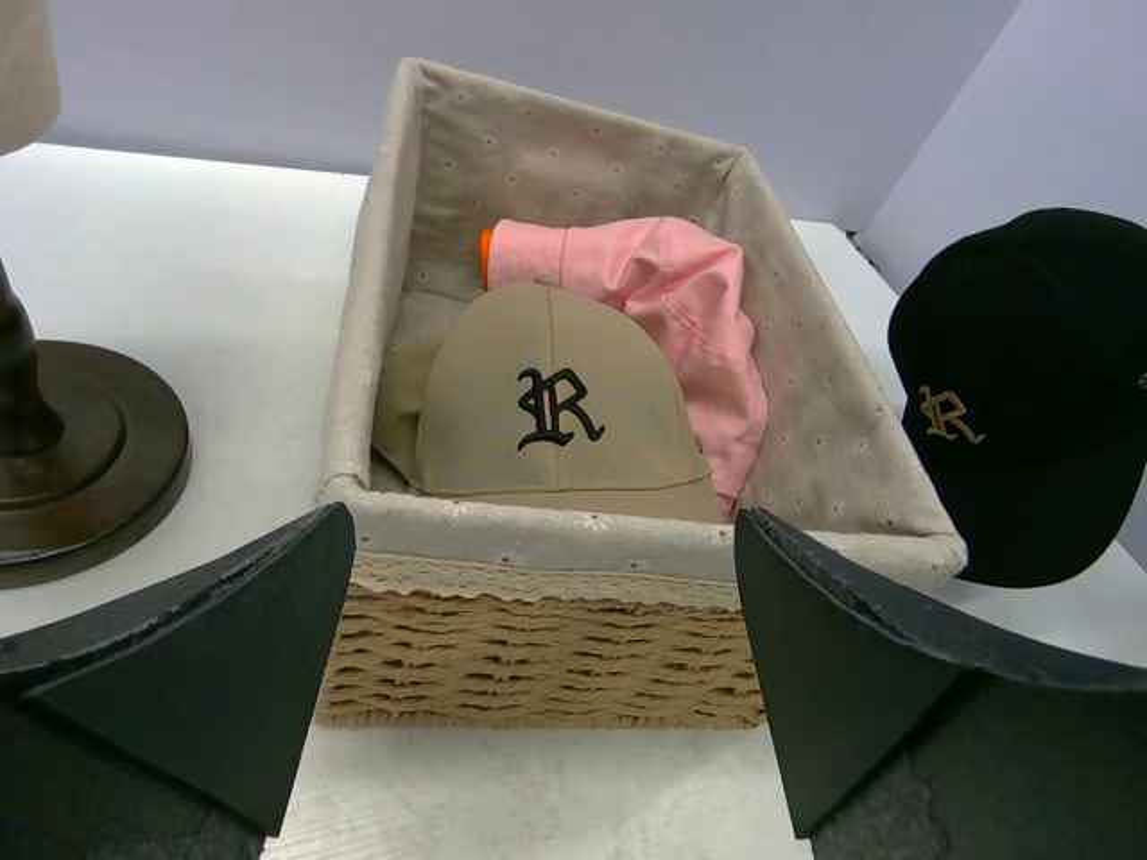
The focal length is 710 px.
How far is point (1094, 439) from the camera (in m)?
0.44
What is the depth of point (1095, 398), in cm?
42.0
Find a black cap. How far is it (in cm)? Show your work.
Location: (1017, 335)
Opposite edges: (1017, 217), (1017, 586)
Span in the image = 586 − 217 = 369 px
Actual span ≈ 24.0 cm
Depth = focal length × actual span ÷ span in the image = 710 × 24.0 ÷ 369 = 46.2 cm
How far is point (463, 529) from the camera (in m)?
0.23
